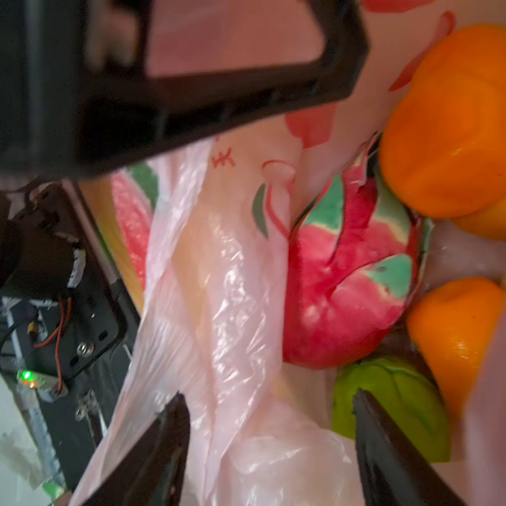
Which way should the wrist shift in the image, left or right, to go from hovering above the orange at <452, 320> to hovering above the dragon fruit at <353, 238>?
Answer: Left
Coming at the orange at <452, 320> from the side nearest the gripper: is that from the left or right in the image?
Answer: Left
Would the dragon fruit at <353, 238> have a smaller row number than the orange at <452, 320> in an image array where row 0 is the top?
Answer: Yes
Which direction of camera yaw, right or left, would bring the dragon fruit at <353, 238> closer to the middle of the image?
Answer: Right
